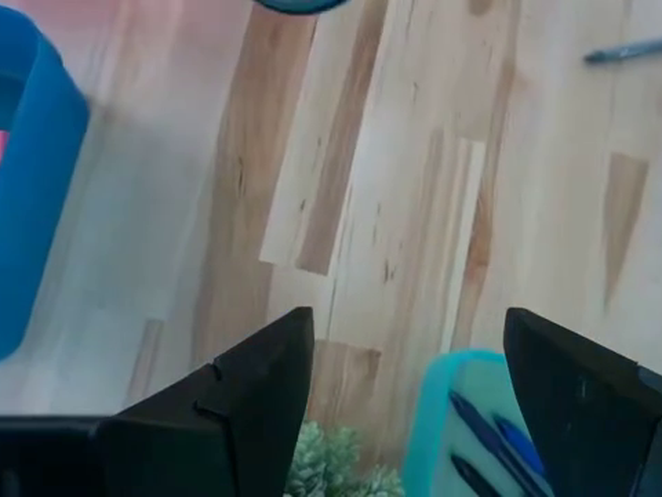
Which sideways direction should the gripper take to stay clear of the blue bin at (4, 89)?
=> Right.
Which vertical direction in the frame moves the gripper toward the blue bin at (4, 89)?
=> Up.
